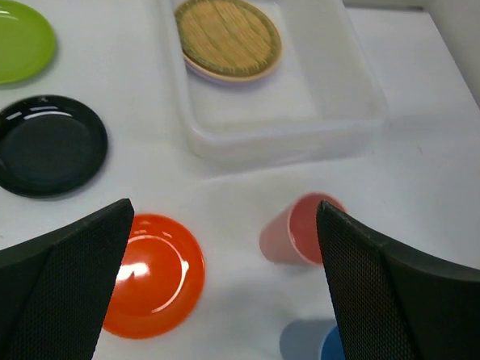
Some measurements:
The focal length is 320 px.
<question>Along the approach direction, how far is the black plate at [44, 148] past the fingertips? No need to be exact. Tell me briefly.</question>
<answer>That'd be 20 cm.</answer>
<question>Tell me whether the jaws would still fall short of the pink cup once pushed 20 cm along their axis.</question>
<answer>no</answer>
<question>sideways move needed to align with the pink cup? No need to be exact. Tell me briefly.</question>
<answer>Best guess: 7 cm right.</answer>
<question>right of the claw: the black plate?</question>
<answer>no</answer>
